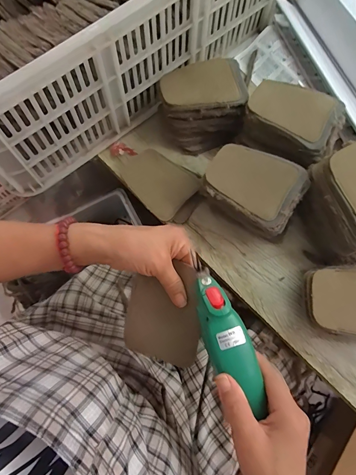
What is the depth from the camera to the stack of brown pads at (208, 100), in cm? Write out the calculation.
Edge pixels: (202, 61), (202, 152)
Actual size parallel to the image plane ~ 15.3 cm
Size in pixels = 152 - 61 = 91 px
Focal length ~ 310 px
Distance from the camera = focal length * actual size / size in pixels = 310 * 15.3 / 91 = 52.1 cm
